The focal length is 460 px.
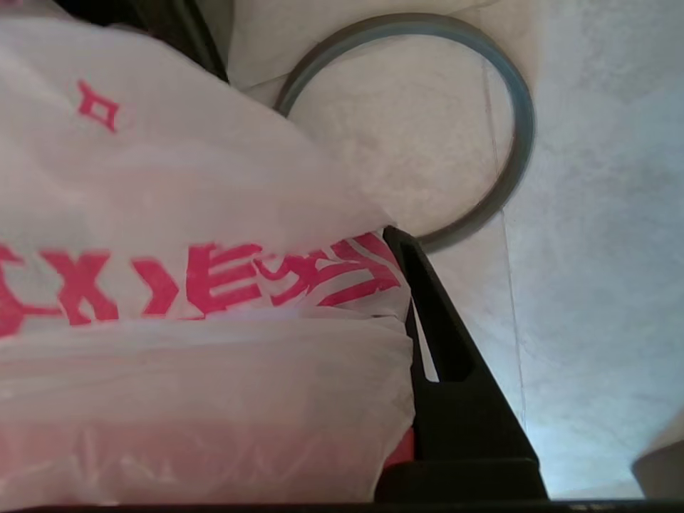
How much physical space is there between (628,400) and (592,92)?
0.604m

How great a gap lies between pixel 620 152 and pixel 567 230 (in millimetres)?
103

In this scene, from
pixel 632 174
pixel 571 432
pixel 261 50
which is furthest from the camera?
pixel 571 432

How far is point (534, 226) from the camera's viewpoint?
1.730 ft

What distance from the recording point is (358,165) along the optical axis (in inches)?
18.14

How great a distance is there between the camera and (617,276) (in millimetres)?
591

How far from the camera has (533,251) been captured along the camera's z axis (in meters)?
0.551

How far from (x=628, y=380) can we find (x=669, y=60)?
21.24 inches

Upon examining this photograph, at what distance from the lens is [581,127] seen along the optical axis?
0.448 m

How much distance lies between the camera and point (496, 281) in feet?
1.904

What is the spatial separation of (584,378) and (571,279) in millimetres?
247

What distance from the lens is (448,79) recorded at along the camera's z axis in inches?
16.03

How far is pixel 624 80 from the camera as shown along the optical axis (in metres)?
0.421

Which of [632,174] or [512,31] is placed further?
[632,174]

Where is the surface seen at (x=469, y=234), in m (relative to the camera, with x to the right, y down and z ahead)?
(0.144, -0.025, 0.525)

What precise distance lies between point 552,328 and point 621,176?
0.247m

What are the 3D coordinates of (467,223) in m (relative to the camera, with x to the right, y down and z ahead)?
(0.139, -0.037, 0.513)

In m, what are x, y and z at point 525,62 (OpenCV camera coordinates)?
(0.159, -0.169, 0.400)

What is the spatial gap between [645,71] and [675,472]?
2.734 feet

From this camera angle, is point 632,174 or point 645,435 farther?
point 645,435

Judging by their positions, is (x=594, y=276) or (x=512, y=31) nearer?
(x=512, y=31)

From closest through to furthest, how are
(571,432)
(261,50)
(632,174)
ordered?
(261,50), (632,174), (571,432)

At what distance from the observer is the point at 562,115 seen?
438 millimetres
